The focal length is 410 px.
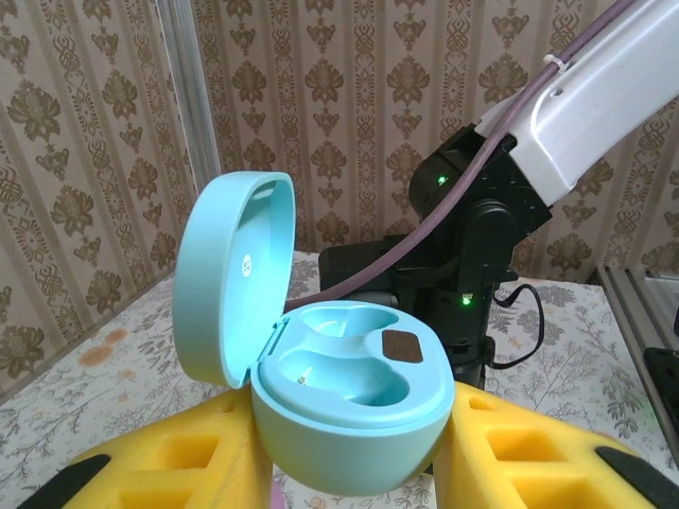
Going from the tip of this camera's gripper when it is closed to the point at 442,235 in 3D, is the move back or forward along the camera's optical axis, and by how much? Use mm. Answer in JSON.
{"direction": "forward", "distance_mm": 163}

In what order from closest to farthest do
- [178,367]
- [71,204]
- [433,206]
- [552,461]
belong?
[552,461] → [433,206] → [178,367] → [71,204]

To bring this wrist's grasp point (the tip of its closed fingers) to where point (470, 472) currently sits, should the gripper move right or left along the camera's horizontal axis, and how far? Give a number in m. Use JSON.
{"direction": "right", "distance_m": 0.018}

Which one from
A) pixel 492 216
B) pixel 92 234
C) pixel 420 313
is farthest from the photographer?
pixel 92 234

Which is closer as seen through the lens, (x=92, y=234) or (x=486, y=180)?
(x=486, y=180)

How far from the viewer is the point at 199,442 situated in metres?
0.072

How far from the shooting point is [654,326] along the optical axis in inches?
21.63

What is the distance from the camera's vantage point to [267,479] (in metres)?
0.085

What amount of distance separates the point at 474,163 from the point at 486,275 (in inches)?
2.76

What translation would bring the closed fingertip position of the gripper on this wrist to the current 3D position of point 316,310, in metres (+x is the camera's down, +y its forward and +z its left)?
(-0.020, 0.014, 0.009)

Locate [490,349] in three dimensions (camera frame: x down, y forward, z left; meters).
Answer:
(0.073, 0.320, -0.115)

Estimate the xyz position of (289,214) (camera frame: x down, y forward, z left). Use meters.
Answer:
(-0.010, 0.106, 0.014)

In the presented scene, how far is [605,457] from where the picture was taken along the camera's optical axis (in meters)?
0.061

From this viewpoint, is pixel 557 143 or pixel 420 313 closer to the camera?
pixel 557 143

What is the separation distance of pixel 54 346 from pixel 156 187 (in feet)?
0.990

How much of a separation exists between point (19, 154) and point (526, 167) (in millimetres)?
576

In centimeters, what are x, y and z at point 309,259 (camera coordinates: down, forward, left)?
(0.7, 75.3, 6.2)

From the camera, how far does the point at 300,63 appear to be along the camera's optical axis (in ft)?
2.243

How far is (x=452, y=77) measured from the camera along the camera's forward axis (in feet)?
2.045

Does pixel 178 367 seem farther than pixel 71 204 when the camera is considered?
No

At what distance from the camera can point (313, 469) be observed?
69 millimetres

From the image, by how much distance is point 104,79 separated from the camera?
23.82 inches

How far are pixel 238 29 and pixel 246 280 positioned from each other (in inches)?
28.55

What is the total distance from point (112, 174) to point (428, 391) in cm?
69.4

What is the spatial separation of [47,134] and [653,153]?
2.729ft

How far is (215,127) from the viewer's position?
79.2cm

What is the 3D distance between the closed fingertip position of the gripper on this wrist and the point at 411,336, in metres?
0.021
